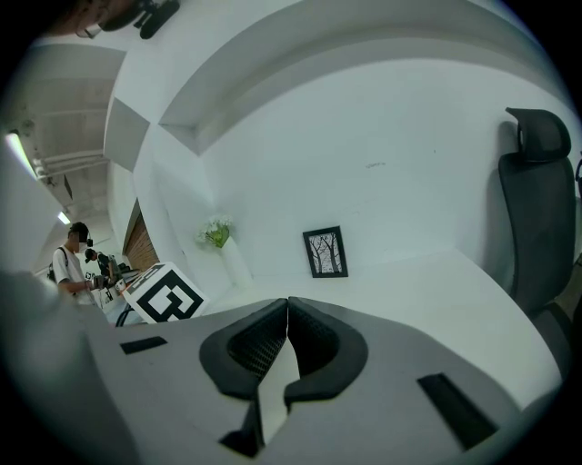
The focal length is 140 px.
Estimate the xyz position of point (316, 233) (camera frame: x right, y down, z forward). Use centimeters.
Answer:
(7.8, 1.2, 39.5)

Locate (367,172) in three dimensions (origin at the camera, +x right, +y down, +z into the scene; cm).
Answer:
(19.7, -14.7, 30.7)

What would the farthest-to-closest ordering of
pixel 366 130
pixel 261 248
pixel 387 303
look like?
pixel 261 248 → pixel 366 130 → pixel 387 303

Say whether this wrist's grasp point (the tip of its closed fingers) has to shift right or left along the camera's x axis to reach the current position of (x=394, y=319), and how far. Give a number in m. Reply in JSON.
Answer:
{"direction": "right", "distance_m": 0.213}

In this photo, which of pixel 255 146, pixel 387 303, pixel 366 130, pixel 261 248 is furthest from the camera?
pixel 261 248

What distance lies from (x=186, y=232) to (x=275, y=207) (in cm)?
31.1

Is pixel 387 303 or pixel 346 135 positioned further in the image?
pixel 346 135

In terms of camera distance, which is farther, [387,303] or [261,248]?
[261,248]

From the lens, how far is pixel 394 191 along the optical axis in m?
0.297

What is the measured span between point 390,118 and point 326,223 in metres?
0.332

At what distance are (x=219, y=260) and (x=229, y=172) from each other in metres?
0.328

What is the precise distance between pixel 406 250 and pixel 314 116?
45.0 centimetres

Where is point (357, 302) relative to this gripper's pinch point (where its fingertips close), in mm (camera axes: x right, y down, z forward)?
(165, 119, 175)

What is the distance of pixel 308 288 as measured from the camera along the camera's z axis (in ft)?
1.285

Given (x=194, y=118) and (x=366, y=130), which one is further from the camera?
(x=194, y=118)

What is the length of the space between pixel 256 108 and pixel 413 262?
25.67 inches

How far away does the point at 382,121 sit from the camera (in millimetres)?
250

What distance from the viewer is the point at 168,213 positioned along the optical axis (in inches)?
13.92

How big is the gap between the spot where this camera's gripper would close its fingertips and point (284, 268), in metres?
0.386

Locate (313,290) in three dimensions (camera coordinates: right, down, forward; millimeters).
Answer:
(67, 176, 378)

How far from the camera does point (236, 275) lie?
499 mm

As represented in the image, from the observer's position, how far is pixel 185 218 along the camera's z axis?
1.307ft

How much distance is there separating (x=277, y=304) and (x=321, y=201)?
0.322m

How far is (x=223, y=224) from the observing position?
42.2 cm

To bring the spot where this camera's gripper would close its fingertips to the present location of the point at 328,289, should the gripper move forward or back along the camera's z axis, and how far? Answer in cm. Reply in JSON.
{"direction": "forward", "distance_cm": 25.4}

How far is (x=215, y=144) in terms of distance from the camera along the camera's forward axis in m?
0.428

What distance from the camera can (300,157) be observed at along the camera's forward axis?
352 millimetres
